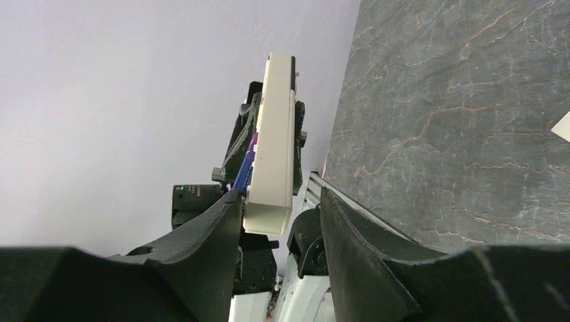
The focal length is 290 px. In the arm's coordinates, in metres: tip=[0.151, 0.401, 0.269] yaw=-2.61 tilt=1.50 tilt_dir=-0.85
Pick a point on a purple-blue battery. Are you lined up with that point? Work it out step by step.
Purple-blue battery: pixel (242, 182)
Where the gripper would land if lowered straight down: (280, 195)
Gap right in the picture ~ -0.008 m
Gap up in the picture ~ 0.007 m
Picture right, in the arm's axes = (cos(yaw), sin(yaw)) = (cos(-2.61), sin(-2.61)) = (-0.862, -0.507)
Picture up, in the arm's axes = (-sin(yaw), cos(yaw)) = (0.507, -0.862)
Move = gap right * picture right + gap up * picture up = -0.008 * (-0.862, -0.507) + 0.007 * (0.507, -0.862) = (0.010, -0.002) m
New position = tip + move = (0.151, 0.401) + (0.010, -0.002) = (0.161, 0.399) m
Distance to move = sqrt(0.010**2 + (-0.002)**2) = 0.010 m
Lined up (within 0.02 m)? 0.010 < 0.02, so yes
